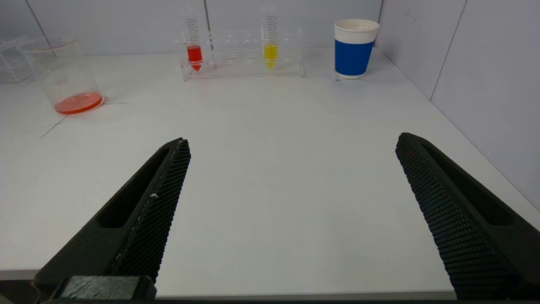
If the two objects switched spots, which would shift right in the camera's view, the test tube at (268, 18) or the blue paper cup at (363, 35)?
Answer:
the test tube
If the arm swaps the places of the blue paper cup at (363, 35) and the test tube at (268, 18), which way does the blue paper cup at (363, 35) travel in the image, left or right?
Answer:
left
